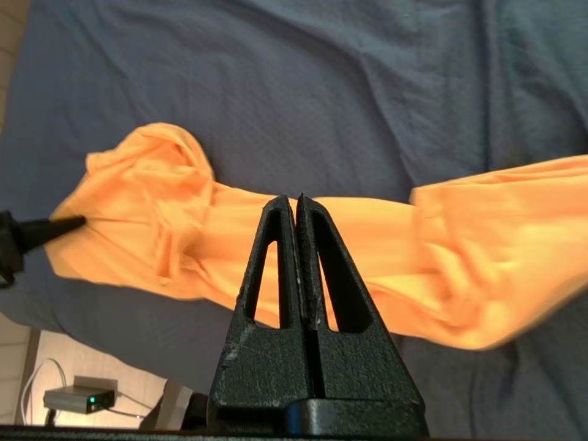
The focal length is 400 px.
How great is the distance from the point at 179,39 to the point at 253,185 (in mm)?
223

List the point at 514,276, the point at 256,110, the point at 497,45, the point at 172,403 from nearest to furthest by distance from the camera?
the point at 514,276 → the point at 497,45 → the point at 256,110 → the point at 172,403

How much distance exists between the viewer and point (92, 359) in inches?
51.63

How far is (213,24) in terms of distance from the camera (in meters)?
0.45

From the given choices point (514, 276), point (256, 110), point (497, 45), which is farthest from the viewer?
point (256, 110)

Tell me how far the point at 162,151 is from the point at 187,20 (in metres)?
0.18

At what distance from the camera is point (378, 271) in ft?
0.96

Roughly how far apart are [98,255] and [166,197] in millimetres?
125

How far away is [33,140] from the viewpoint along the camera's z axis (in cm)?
55.6

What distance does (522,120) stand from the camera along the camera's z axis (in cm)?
29.2

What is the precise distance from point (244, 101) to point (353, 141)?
0.13m

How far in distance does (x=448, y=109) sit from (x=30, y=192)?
21.63 inches

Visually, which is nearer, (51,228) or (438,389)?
(438,389)

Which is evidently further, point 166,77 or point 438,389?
point 166,77

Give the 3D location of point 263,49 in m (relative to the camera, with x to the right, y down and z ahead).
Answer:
(-0.033, -0.182, 0.417)

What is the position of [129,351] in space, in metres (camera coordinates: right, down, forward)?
(-0.187, 0.149, 0.432)

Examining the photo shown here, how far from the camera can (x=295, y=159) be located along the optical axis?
37.7 centimetres

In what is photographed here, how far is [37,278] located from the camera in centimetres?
51.2

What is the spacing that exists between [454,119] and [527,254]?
124 mm

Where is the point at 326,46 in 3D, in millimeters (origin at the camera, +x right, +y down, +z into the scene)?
(31, -169, 385)

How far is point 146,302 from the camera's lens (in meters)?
0.42

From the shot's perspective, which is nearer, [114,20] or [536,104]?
[536,104]

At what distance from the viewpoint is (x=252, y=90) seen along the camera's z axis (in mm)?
414
